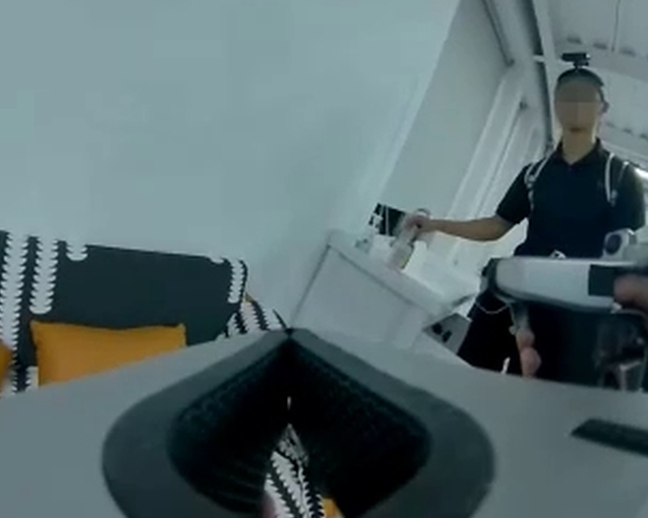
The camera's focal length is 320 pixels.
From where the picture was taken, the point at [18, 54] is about 0.366 meters away.
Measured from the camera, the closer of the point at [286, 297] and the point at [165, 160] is the point at [165, 160].
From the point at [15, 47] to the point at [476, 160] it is 3.003 meters.
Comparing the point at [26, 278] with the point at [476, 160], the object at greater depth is the point at [476, 160].
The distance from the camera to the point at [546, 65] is 2.307 meters.
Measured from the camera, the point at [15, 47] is 0.356 meters away.
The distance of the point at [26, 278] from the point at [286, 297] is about 0.905 meters.
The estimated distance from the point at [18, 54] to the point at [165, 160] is 0.404 meters.
